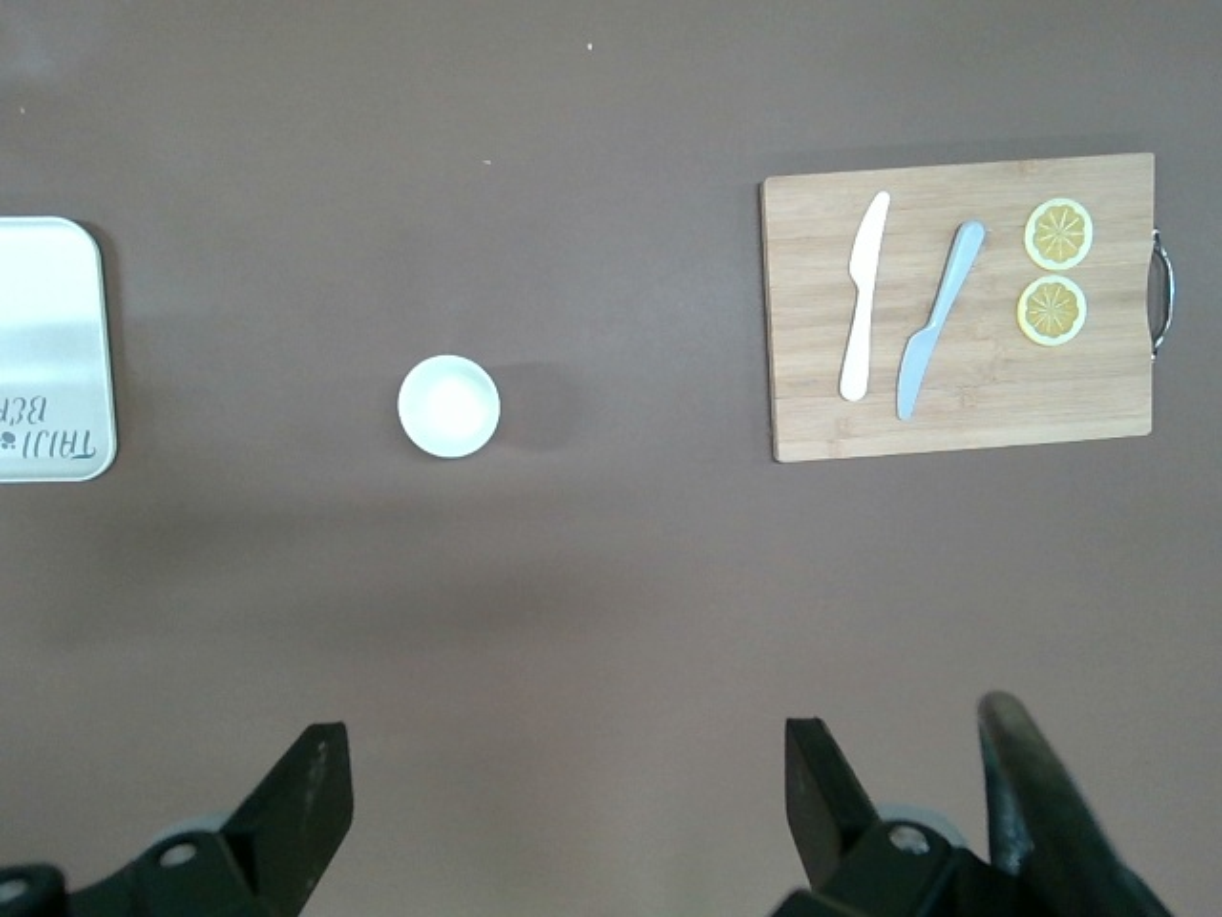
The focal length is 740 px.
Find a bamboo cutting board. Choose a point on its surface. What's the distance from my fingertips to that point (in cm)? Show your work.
Where the fingertips would meet: pixel (566, 730), depth ~ 16.4 cm
Bamboo cutting board: pixel (999, 390), depth ~ 63.5 cm
Forward = object depth - fingertip depth = 63.5 - 16.4 = 47.1 cm
Right of the fingertips ~ 34.3 cm
Down from the fingertips ~ -12.1 cm
Straight-line distance = sqrt(forward**2 + right**2 + down**2) = sqrt(47.1**2 + 34.3**2 + (-12.1)**2) = 59.5 cm
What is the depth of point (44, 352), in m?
0.626
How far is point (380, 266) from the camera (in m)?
0.626
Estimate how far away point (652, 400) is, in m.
0.641
